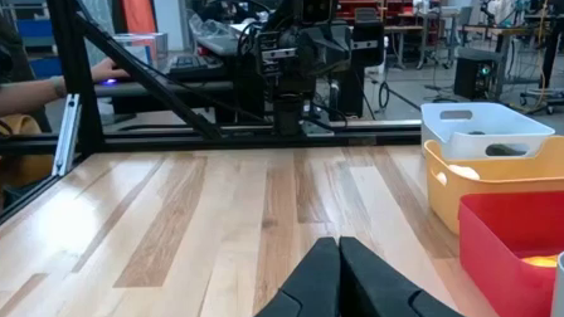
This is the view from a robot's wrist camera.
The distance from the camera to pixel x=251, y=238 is 0.451 m.
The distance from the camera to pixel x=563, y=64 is 4.687 m.
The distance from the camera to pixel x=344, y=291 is 0.086 m.
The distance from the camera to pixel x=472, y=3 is 4.525 m.
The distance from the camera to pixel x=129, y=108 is 1.057 m.
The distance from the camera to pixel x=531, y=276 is 0.276 m.
